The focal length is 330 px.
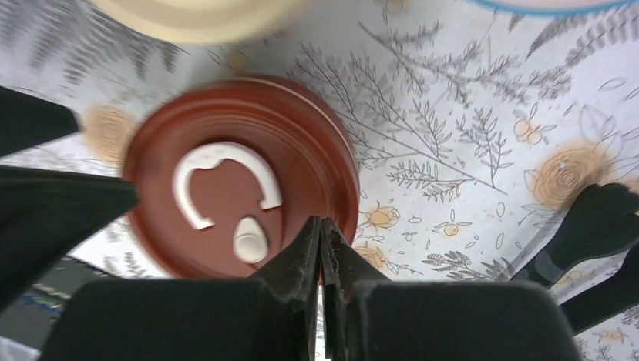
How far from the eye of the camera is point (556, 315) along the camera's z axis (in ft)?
0.10

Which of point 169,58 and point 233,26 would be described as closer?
point 233,26

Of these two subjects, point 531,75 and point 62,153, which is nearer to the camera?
point 531,75

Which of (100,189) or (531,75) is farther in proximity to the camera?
(531,75)

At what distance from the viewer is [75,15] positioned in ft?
0.61

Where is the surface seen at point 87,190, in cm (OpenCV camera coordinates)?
(-8.3, 0.4, 11.8)

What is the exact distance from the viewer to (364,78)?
189 millimetres

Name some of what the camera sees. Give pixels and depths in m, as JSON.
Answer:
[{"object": "dark red lid", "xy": [240, 175], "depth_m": 0.148}]

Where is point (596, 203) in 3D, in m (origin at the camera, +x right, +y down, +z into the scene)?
(0.160, 0.013, 0.189)

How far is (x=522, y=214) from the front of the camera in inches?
8.46

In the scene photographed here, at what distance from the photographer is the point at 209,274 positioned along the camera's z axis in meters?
0.17

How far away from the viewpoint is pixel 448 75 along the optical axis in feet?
0.60

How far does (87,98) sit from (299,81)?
0.436 feet

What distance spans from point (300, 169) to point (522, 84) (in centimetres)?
13.6

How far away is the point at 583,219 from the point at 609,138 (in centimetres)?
5.0

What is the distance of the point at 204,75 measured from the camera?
194 millimetres

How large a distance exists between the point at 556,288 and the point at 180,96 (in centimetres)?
27.3

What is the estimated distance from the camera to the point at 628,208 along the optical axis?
173 millimetres
